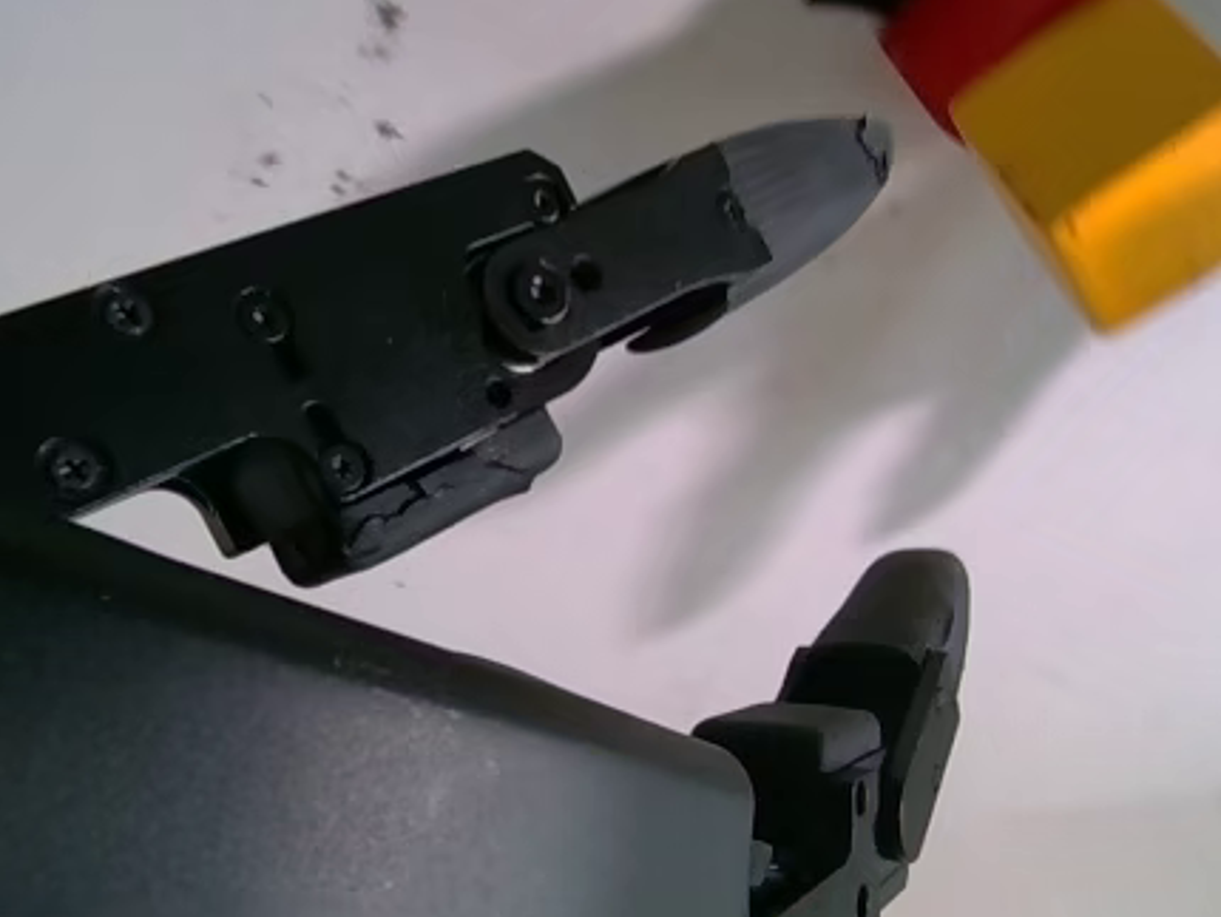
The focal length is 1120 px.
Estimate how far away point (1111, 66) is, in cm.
23.2
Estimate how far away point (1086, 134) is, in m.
0.230
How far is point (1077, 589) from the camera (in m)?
0.555
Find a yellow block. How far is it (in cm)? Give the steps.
Position in the image: (1120, 134)
Edge pixels: (1047, 28), (1215, 264)
Span in pixels = √((1215 - 1047)² + (264 - 28)²) = 290 px
Actual span ≈ 6.4 cm
Distance = focal length · actual span / span in pixels = 1120 · 6.4 / 290 = 24.7 cm
